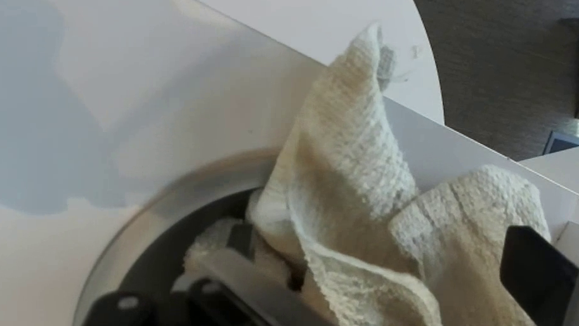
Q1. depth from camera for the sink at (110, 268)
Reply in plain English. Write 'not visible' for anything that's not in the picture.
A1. 16.9cm.

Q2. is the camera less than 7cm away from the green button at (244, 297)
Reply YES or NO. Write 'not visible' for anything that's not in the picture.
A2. not visible

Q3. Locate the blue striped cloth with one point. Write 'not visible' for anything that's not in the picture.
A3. not visible

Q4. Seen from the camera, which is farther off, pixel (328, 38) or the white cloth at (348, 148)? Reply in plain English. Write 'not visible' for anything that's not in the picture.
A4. Pixel (328, 38) is more distant.

